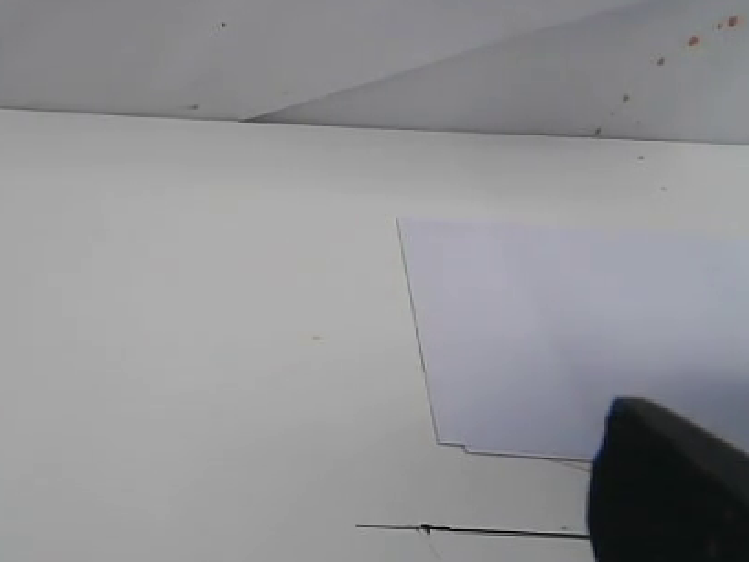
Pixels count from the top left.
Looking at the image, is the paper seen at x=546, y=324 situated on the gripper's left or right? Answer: Right.
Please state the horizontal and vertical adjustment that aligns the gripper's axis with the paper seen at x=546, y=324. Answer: Right 15.1 cm / down 13.2 cm.
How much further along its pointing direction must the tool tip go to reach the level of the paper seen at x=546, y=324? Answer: 34.5 cm.
